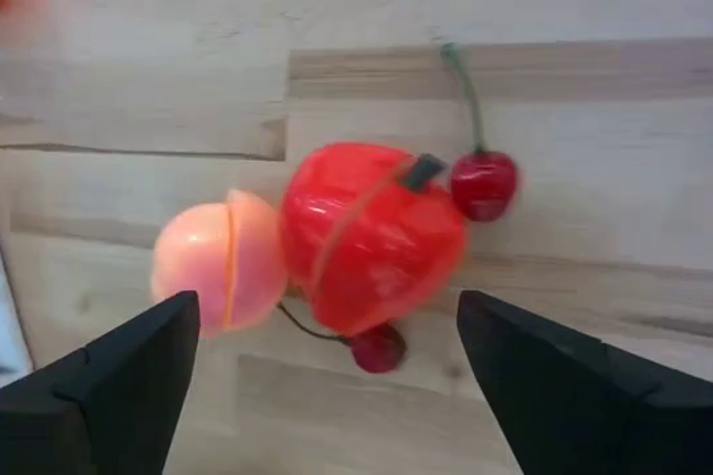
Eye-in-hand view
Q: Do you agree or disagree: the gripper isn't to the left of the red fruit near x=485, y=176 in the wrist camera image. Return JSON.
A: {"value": "disagree"}
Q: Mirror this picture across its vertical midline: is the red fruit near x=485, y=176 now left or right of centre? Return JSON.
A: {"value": "left"}
